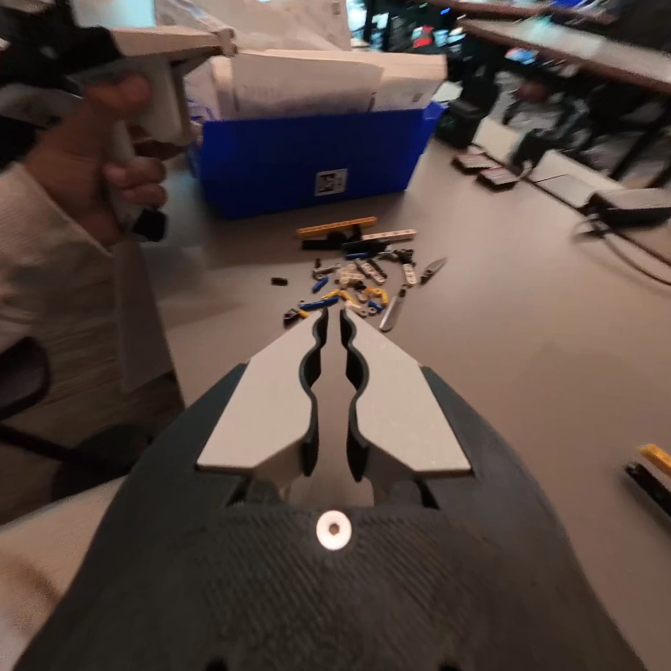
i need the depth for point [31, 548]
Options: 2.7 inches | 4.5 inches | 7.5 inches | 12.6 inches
7.5 inches
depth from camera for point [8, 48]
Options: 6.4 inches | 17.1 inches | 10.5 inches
6.4 inches
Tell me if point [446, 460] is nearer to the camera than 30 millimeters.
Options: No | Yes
No
